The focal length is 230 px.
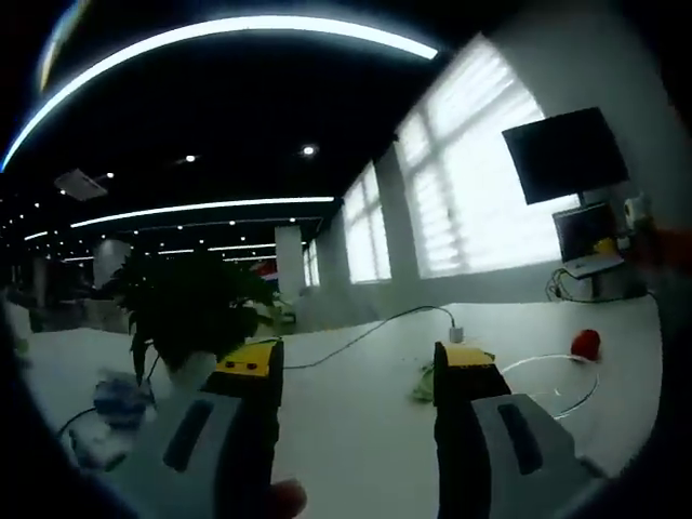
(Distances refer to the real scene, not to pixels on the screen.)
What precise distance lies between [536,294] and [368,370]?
49.45 inches

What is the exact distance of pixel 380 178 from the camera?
305.1cm

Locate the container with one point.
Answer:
[551,382]

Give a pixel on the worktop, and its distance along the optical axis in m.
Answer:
(357,422), 0.283 m

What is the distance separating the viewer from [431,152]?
2019 mm

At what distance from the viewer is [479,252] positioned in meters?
1.585

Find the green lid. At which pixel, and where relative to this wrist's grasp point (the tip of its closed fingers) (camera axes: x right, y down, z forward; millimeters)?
(423, 382), offset (139, 215, 255)

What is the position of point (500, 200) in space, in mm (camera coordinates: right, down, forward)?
(1040, -334, 1364)

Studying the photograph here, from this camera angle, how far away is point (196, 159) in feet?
7.906

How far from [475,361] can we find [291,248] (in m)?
5.570

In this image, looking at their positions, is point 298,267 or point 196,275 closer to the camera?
point 196,275

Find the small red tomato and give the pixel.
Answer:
[584, 345]

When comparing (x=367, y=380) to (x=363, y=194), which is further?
(x=363, y=194)

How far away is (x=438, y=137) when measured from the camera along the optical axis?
6.254 ft

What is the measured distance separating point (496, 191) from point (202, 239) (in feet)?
19.918

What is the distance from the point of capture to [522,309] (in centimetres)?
73.0

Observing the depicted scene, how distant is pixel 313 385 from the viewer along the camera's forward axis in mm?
442

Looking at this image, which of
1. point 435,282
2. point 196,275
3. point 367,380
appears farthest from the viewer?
point 435,282

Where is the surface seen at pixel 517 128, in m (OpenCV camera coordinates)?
(0.753, -0.550, 0.743)

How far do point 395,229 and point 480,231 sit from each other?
4.261 ft

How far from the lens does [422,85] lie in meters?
1.933
